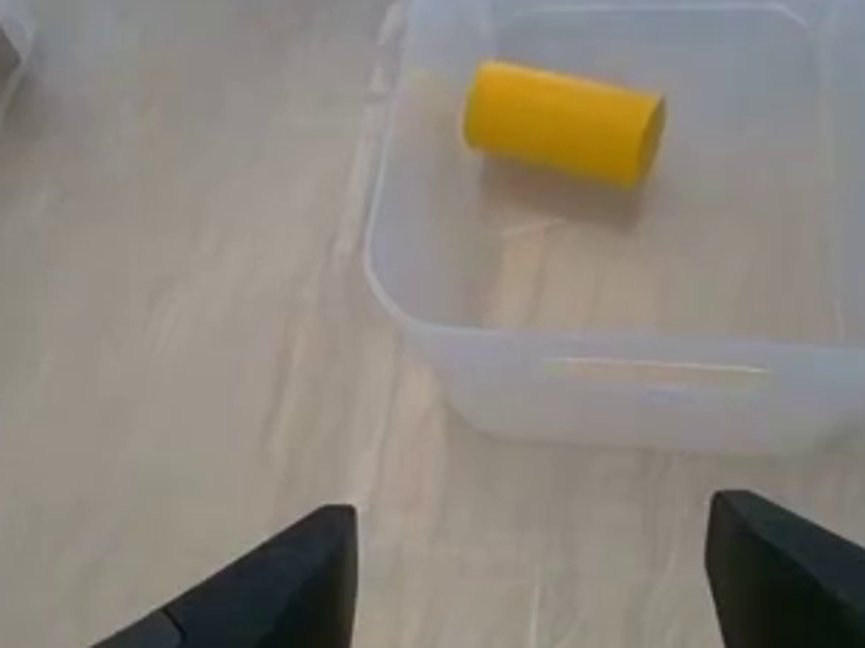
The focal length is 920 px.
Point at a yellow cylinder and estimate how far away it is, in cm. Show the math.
Location: (550, 119)
Opposite edges: (467, 103), (657, 144)
Size in the image = √((657 - 467)² + (144 - 103)²) = 194 px
Physical size ≈ 6.3 cm
Distance = focal length × physical size / size in the image = 920 × 6.3 / 194 = 29.9 cm
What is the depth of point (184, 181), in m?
0.341
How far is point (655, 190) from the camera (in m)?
0.309
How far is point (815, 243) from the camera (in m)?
0.291
